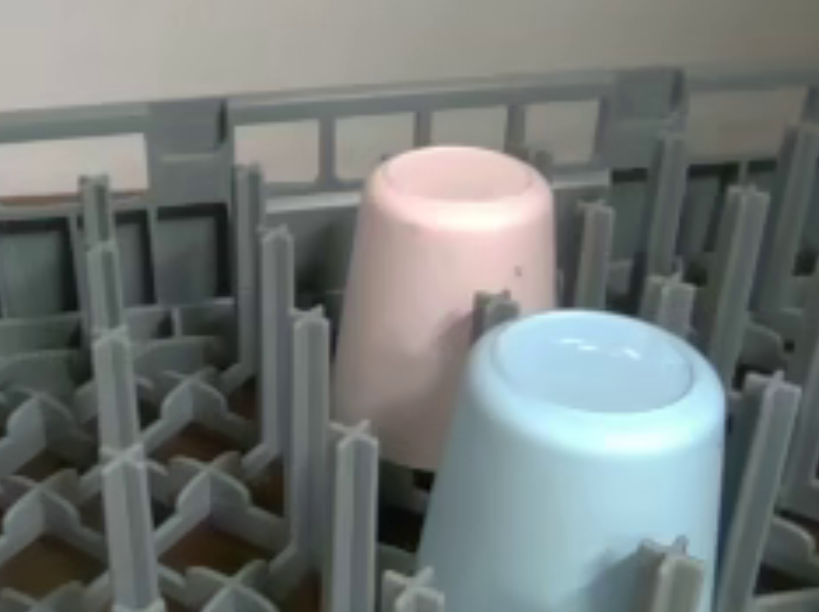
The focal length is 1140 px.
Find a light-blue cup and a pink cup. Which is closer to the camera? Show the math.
Light-blue cup: at (575, 480), depth ~ 23.6 cm
Pink cup: at (453, 218), depth ~ 32.7 cm
Compare the depths: 23.6 < 32.7
Closer: light-blue cup
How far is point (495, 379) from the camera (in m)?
0.249
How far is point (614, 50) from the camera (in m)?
0.625
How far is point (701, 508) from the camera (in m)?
0.242
